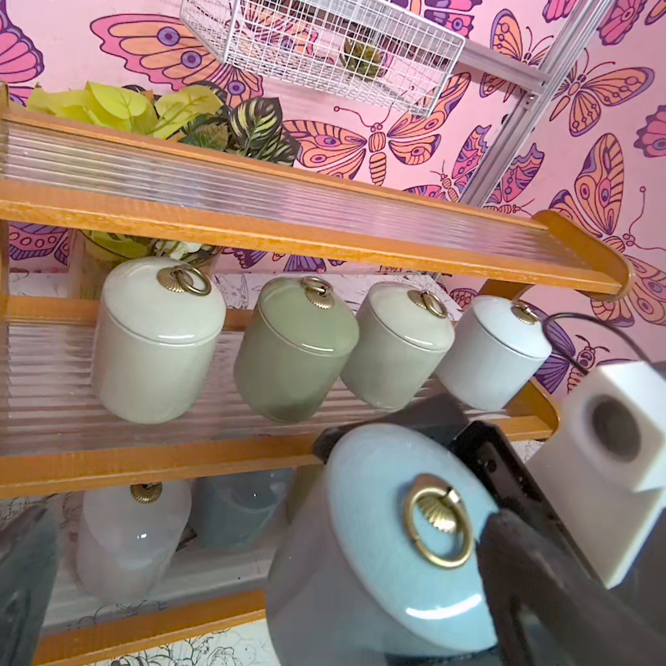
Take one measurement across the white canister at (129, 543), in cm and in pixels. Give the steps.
Physical size ≈ 7.4 cm
Endpoints: (74, 549), (181, 539)
Apparent size = √((181 − 74)² + (549 − 539)²) = 107 px
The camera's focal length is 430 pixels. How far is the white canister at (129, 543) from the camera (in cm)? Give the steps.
Depth = focal length × physical size ÷ apparent size = 430 × 7.4 ÷ 107 = 29.7 cm
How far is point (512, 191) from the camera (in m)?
0.87
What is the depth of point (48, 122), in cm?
24.5
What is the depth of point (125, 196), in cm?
22.0
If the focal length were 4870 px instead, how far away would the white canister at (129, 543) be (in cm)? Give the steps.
Depth = focal length × physical size ÷ apparent size = 4870 × 7.4 ÷ 107 = 336.8 cm
